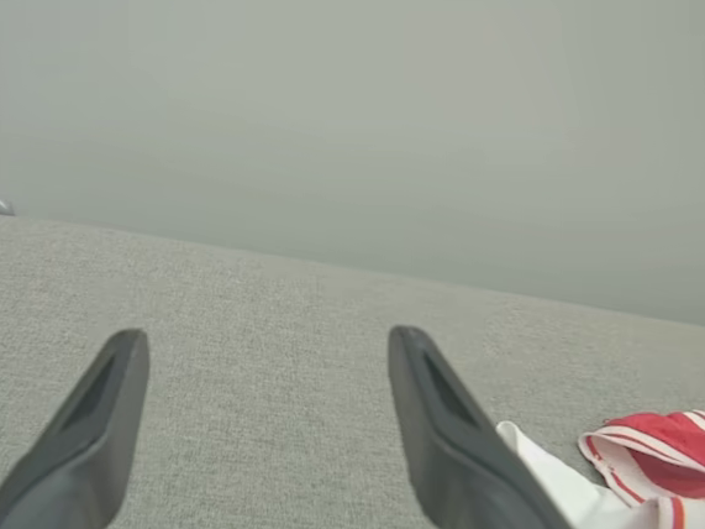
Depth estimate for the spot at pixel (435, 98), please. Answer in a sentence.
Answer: The spot at pixel (435, 98) sits about 576 millimeters away.
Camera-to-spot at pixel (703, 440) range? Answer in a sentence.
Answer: The spot at pixel (703, 440) sits about 302 millimeters away.
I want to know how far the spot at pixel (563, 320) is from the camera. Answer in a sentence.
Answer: It's about 428 millimeters away.
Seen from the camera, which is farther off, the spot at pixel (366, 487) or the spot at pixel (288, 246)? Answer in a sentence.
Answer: That would be the spot at pixel (288, 246).
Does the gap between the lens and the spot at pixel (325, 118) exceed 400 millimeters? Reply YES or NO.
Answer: YES
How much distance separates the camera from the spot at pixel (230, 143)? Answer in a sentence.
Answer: I'd estimate 585 millimeters.
